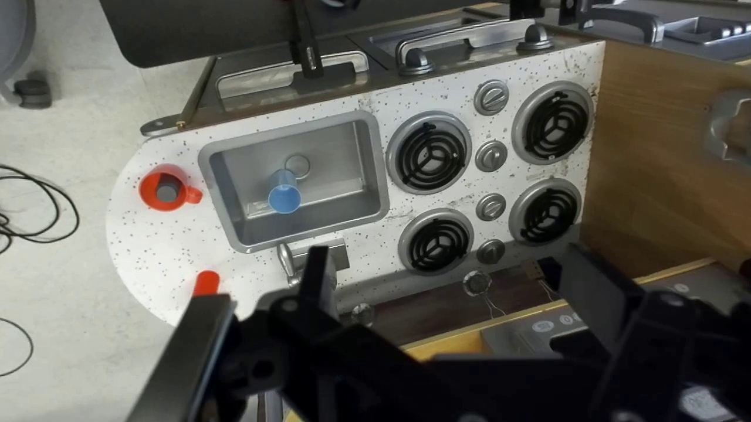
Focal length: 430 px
To fit around the cup at column 165, row 191, the fingers should spread 60 mm.
